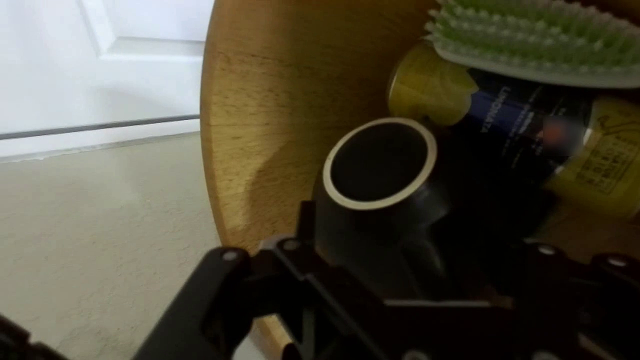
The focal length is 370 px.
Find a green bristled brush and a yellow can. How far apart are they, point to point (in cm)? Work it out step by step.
Green bristled brush: at (550, 41), depth ~ 16.6 cm
Yellow can: at (556, 133), depth ~ 17.9 cm
Difference in the image plane ~ 4.1 cm
Depth difference = 17.9 - 16.6 = 1.3 cm
Total distance = sqrt(difference in the image plane**2 + depth difference**2) = sqrt(4.1**2 + 1.3**2) = 4.3 cm
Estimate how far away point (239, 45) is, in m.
0.21
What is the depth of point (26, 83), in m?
0.52
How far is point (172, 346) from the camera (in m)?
0.08
